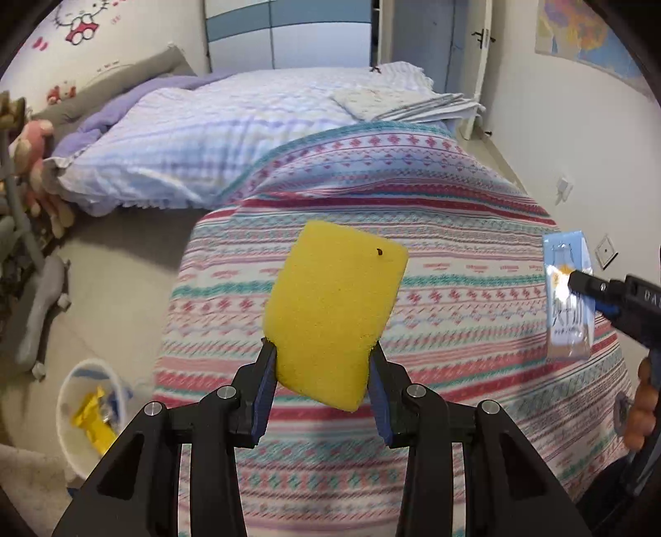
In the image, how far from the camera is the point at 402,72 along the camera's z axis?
1041 mm

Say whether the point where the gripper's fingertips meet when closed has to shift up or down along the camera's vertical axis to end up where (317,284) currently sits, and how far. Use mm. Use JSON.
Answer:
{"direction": "up", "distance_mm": 32}

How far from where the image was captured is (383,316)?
114 millimetres

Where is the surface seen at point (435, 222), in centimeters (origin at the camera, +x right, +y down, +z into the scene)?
(18.1, -9.0, 37.6)

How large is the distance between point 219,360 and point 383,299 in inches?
8.11

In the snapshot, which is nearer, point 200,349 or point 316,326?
point 316,326

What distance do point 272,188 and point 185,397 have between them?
0.328 meters

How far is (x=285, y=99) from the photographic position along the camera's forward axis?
496mm

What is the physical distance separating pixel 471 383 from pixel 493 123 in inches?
84.01

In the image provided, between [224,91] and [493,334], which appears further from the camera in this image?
[224,91]

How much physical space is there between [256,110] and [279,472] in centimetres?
62.0

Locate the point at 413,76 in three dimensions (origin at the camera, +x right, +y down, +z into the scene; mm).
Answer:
(489, -1103, 990)

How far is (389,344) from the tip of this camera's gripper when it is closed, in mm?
148

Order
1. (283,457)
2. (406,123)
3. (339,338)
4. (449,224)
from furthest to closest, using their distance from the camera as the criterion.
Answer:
(449,224), (406,123), (283,457), (339,338)

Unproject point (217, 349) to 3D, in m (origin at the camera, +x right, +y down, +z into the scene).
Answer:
(-0.117, 0.078, 0.255)

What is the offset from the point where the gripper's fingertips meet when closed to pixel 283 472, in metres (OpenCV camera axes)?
(-0.036, 0.140, 0.047)

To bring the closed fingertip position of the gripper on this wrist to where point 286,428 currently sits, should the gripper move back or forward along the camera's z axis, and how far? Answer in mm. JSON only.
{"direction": "forward", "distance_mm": 74}

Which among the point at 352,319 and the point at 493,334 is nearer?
the point at 352,319

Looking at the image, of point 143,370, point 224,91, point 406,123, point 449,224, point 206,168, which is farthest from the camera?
point 224,91

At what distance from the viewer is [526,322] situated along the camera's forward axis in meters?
0.265

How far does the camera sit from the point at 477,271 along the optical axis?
0.320m

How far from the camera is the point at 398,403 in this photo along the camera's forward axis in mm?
74

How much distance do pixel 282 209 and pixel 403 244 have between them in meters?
0.196

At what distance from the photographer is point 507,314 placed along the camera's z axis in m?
0.275

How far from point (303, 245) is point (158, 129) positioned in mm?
699

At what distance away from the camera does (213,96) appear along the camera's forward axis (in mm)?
698

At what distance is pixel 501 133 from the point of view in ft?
4.262
